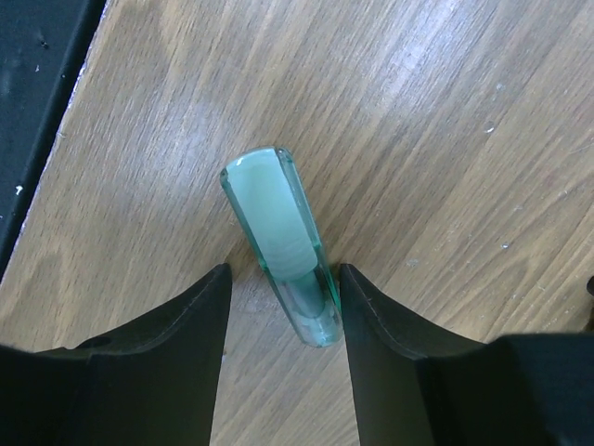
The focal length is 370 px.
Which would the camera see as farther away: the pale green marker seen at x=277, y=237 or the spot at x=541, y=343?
pale green marker seen at x=277, y=237
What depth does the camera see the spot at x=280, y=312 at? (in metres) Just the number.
0.159
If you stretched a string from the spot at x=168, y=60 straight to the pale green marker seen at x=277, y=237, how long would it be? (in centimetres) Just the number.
7.3
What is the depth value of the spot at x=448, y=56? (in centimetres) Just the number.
12.5
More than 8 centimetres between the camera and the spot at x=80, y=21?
Yes.
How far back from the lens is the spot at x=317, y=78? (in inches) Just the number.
5.1
